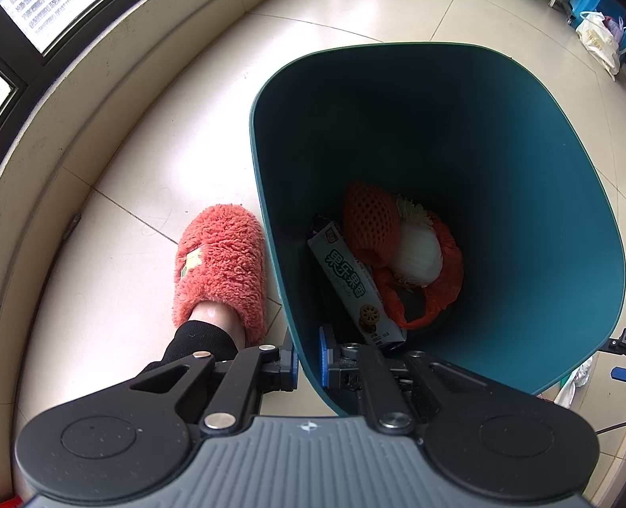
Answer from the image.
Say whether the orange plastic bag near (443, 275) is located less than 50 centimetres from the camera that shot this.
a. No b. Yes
b.
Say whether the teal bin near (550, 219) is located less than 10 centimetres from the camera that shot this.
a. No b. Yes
a.
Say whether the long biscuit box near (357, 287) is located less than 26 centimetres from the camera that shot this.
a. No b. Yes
a.
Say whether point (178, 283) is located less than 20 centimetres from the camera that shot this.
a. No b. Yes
a.
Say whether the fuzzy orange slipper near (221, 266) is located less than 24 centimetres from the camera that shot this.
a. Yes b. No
b.
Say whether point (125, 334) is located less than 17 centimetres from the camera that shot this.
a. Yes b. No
b.
